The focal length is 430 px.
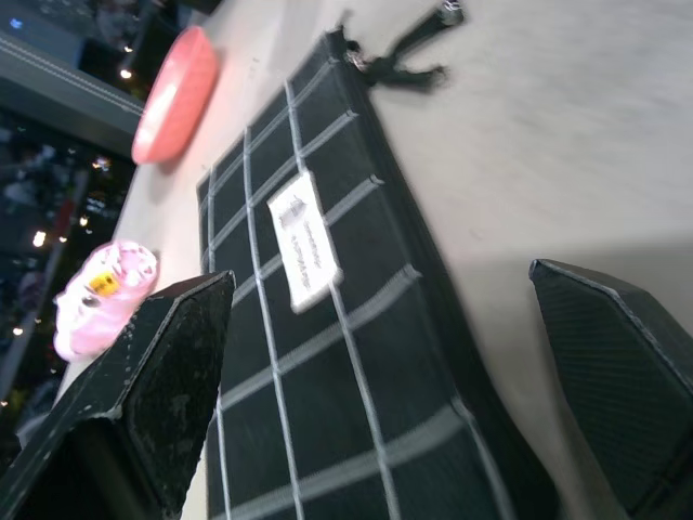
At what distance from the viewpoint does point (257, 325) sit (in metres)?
0.180

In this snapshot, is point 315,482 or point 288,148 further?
point 288,148

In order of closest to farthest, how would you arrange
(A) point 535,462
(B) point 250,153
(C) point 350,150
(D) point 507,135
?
(A) point 535,462
(D) point 507,135
(C) point 350,150
(B) point 250,153

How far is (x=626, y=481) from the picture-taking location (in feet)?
0.219

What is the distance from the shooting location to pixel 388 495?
0.106 m

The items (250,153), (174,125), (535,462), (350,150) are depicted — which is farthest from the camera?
(174,125)

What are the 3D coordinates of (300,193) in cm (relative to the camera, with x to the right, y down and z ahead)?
(-1.9, -3.0, 18.4)

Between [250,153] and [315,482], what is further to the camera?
[250,153]

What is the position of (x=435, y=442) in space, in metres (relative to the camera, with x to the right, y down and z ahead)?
(0.021, 0.042, 0.100)

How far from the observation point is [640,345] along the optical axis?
0.211 feet

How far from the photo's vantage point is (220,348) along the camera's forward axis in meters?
0.092

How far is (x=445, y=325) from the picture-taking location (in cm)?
11.1

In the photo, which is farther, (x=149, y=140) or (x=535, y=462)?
(x=149, y=140)

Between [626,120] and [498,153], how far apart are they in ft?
0.104

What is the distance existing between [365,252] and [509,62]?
72mm

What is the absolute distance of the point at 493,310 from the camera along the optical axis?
0.106m

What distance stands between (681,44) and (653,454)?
0.086 meters

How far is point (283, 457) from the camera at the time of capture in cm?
14.3

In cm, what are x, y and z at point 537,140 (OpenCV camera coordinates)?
(5.1, -3.3, 11.2)

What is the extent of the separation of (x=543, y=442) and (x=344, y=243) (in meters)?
0.087

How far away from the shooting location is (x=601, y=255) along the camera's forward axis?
0.292 feet

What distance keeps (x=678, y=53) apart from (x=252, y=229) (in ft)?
0.553
